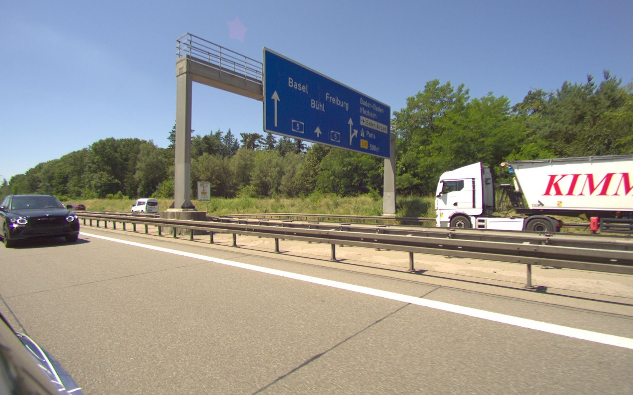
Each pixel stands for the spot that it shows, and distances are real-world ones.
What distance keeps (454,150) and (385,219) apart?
12484 millimetres

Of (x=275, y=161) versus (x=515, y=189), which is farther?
(x=275, y=161)

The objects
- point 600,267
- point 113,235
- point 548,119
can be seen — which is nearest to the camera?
point 600,267

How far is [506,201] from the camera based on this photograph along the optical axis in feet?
55.7

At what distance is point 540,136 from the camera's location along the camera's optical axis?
35.5 m

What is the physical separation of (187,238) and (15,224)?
6985mm

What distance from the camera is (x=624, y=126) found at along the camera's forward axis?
27531 millimetres

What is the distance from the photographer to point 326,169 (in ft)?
163

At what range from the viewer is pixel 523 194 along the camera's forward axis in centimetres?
1645

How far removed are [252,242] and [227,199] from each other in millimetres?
40379

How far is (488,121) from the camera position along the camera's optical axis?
1360 inches

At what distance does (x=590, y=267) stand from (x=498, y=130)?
106ft

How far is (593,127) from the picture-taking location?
101ft

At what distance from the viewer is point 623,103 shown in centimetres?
3227

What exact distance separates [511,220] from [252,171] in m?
63.3

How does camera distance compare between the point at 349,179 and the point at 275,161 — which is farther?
the point at 275,161

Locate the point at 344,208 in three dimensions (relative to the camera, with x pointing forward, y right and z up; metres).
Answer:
(34.17, 2.85, -1.09)

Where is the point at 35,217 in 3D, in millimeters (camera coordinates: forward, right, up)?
(13500, -11576, -788)

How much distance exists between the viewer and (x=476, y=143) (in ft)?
118

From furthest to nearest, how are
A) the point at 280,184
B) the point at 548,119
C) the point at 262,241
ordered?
1. the point at 280,184
2. the point at 548,119
3. the point at 262,241

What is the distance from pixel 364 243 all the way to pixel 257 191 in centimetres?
7208

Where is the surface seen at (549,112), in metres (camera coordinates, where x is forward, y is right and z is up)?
(39.09, 27.10, 9.63)

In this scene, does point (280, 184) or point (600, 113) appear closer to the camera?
point (600, 113)
